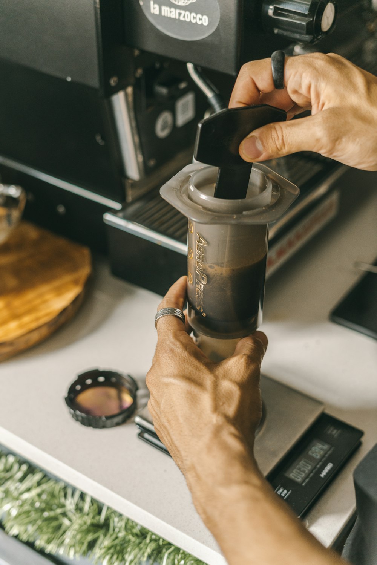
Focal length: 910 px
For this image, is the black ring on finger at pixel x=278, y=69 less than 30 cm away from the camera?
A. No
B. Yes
A.
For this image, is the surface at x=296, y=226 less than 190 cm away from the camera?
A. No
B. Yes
B.
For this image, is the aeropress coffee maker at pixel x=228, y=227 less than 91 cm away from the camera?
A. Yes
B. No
A.
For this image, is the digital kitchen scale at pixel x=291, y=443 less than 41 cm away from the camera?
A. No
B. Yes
A.
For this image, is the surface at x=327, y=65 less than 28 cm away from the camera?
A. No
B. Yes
A.
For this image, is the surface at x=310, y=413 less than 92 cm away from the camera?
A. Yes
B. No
A.
